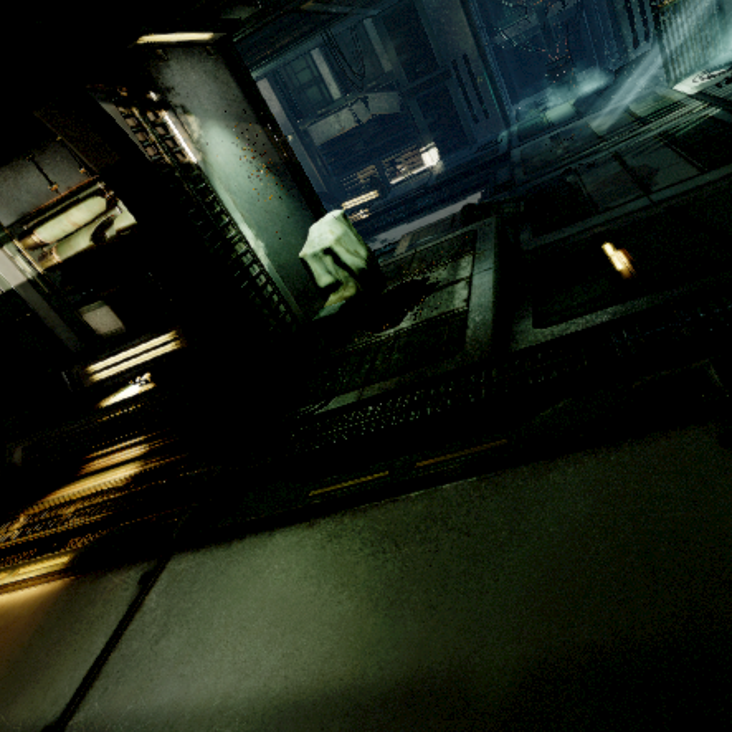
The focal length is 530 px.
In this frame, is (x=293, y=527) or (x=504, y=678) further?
(x=293, y=527)

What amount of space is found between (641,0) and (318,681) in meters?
16.7

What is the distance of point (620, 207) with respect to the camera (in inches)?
259

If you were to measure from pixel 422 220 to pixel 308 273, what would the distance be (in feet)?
27.0

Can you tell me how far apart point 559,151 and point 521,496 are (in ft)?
32.3

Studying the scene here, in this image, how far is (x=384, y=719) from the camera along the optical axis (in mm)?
2055

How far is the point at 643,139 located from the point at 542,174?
1.83 meters

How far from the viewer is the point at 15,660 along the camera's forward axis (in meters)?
3.72

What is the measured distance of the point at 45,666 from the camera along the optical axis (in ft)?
11.5

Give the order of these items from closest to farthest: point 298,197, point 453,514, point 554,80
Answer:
point 453,514 < point 298,197 < point 554,80

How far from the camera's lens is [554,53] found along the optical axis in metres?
15.2

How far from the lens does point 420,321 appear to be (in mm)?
4989

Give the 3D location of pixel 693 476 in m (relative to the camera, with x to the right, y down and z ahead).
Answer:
(1.44, 0.49, 2.16)

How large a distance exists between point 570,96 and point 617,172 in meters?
9.65

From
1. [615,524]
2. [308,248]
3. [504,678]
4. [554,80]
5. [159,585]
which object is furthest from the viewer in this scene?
[554,80]

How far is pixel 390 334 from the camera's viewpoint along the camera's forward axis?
5.07 metres

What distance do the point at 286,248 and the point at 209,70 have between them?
2033 mm

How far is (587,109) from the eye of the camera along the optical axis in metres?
12.4

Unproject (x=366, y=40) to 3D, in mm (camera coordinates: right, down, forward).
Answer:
(85, -9412, 15264)

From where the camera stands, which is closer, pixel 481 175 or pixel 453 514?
pixel 453 514

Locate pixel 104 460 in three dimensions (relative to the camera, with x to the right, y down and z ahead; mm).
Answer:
(-2706, 992, 6010)

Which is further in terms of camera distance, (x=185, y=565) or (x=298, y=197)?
(x=298, y=197)

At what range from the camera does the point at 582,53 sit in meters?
17.0
